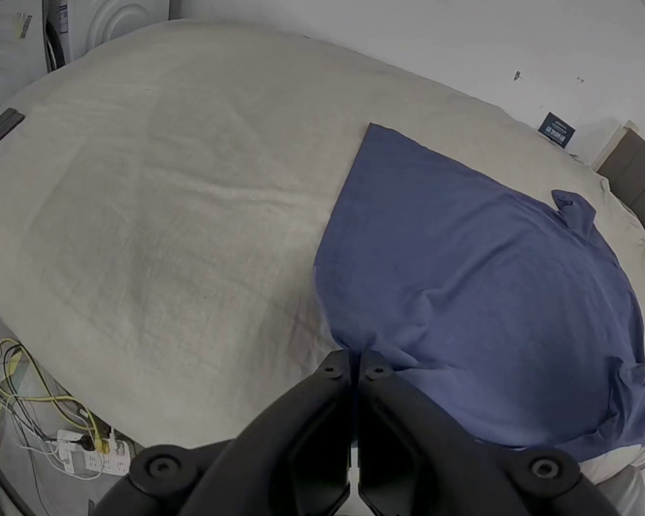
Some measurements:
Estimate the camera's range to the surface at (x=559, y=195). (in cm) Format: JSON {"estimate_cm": 47.6}
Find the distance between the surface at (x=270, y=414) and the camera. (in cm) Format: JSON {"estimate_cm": 7.1}
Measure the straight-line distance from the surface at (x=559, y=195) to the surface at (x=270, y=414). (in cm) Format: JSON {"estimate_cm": 72.0}
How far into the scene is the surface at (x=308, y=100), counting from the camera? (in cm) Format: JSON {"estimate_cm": 46.2}
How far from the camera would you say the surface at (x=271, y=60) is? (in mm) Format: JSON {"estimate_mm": 574}
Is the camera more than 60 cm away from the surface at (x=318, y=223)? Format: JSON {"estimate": false}
